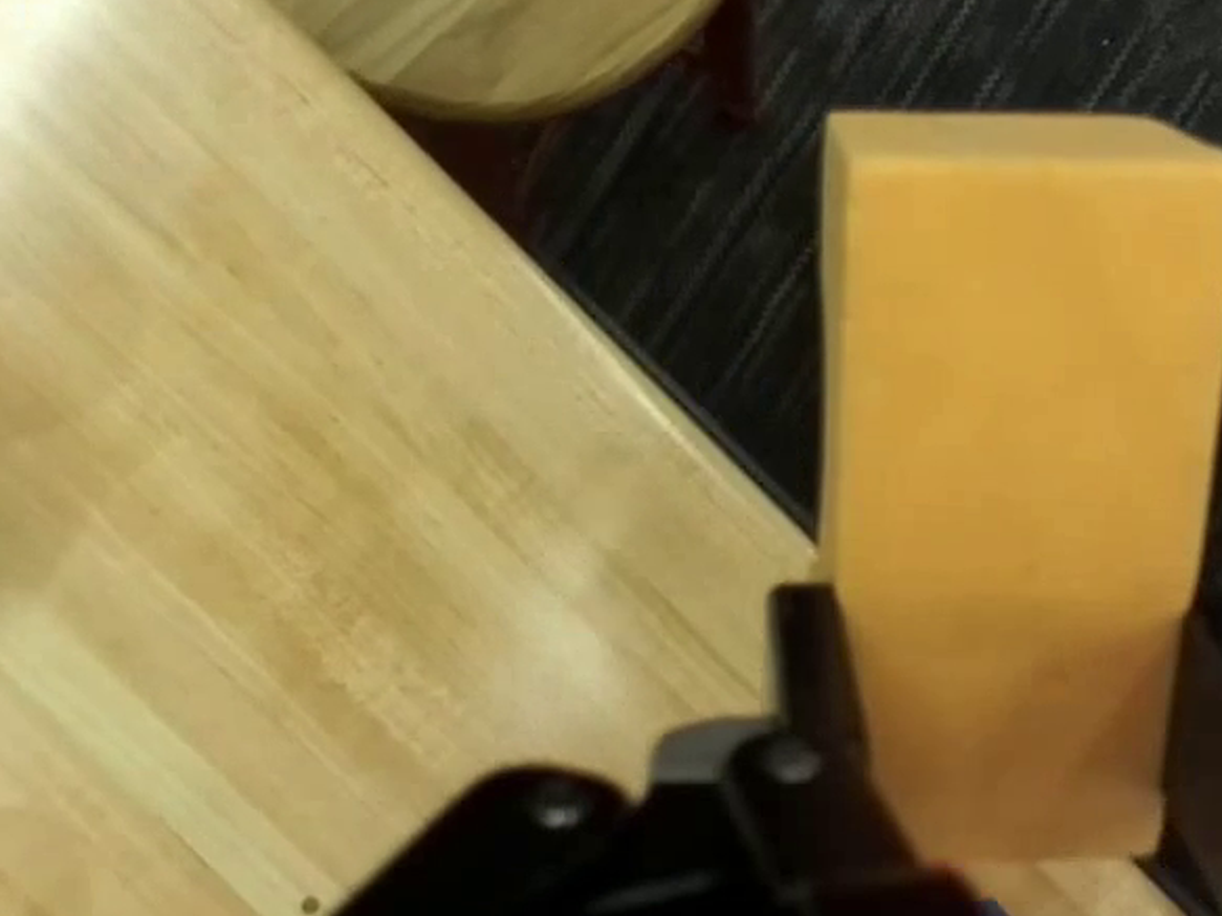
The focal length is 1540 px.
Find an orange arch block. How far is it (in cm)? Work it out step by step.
Pixel: (1036, 390)
Opposite edges: (1026, 863), (1035, 114)
Size in the image = √((1035 − 1026)² + (863 − 114)²) = 749 px
True size ≈ 8.1 cm
Distance = focal length × true size / size in the image = 1540 × 8.1 / 749 = 16.7 cm
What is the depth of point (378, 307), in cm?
55.8
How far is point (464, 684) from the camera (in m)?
0.561
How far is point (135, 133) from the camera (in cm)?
55.7
